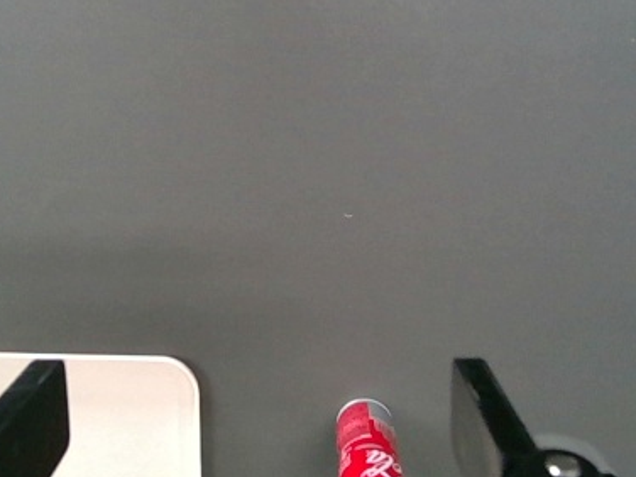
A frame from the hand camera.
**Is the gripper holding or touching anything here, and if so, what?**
It doesn't appear to be holding anything.

**how far till the fingertips are even with the point seen at (369, 471)
(in cm) Digits only.**
31.0

**Sideways, where's the point seen at (369, 471) compared to the fingertips (cm)?**
right: 6.5

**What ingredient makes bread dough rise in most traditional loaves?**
Yeast

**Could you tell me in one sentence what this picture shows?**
A plain grey surface with a red can with white lettering and part of a pale, round-cornered tray-like object at the bottom, between and beside two dark gripper fingers.

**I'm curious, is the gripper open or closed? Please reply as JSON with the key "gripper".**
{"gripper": "open"}

